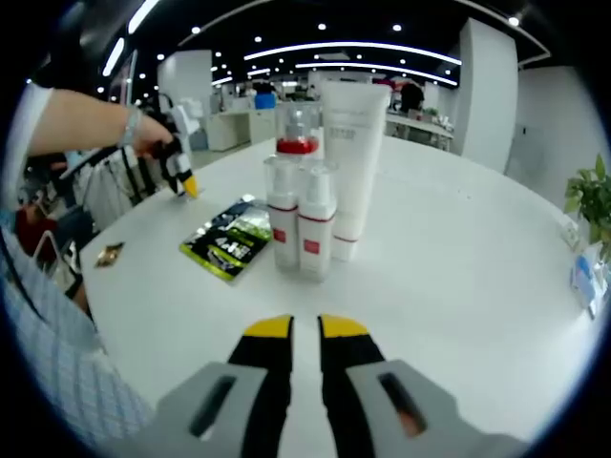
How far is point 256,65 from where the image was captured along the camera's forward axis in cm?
426.3

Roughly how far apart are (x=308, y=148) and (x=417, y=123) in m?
2.792

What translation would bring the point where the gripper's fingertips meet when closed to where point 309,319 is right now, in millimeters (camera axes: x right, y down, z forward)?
(-8, 32, 50)

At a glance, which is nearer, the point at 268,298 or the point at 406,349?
the point at 406,349

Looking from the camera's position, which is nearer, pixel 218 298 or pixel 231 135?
pixel 218 298

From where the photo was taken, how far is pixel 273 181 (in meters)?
0.165

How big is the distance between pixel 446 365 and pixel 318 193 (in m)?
0.202

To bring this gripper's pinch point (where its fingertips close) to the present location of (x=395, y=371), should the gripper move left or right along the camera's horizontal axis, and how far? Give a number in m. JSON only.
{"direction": "right", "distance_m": 0.022}

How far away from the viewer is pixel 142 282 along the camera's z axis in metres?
0.196

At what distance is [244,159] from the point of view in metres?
0.566

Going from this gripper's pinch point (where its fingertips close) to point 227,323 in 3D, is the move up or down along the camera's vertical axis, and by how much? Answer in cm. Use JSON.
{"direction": "down", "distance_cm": 3.9}

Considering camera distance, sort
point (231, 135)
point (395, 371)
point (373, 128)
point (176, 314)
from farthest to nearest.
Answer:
point (231, 135), point (176, 314), point (373, 128), point (395, 371)

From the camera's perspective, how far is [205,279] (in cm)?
21.3

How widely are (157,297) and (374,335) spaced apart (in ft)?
0.810

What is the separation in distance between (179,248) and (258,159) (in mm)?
384

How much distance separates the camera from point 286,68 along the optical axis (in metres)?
4.359

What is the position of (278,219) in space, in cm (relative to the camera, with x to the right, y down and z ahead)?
(-2.5, -0.7, 18.0)

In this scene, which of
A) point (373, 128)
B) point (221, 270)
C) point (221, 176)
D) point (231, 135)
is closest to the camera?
point (373, 128)

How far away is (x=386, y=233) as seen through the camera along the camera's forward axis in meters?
0.280

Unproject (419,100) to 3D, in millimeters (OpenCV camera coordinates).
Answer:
(1986, -2230, 2566)

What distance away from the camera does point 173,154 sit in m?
0.289

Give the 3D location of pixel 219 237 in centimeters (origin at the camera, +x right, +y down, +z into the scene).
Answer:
(-12.5, 1.3, 26.8)

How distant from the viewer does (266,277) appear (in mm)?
219

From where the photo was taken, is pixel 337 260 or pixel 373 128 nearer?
pixel 373 128

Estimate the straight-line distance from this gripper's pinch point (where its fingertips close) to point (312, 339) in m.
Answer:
0.056

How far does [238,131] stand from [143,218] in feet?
11.351

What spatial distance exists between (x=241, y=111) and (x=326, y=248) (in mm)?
3288
